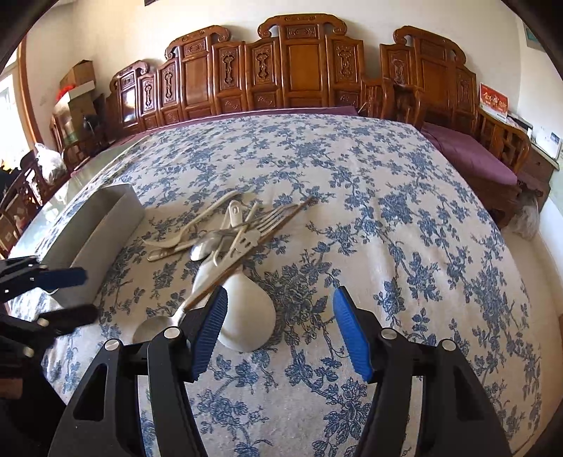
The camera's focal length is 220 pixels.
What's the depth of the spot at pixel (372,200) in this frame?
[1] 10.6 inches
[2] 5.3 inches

[1]

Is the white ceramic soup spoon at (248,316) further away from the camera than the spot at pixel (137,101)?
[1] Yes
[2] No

[2]

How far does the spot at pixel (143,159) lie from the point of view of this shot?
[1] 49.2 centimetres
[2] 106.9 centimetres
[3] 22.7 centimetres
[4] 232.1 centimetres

[1]

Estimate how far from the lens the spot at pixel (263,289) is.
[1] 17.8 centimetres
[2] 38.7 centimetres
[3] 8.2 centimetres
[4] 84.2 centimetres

[1]

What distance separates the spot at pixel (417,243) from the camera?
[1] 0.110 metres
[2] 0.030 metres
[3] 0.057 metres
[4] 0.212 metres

[4]

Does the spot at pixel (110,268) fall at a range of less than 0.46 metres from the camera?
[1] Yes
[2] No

[1]

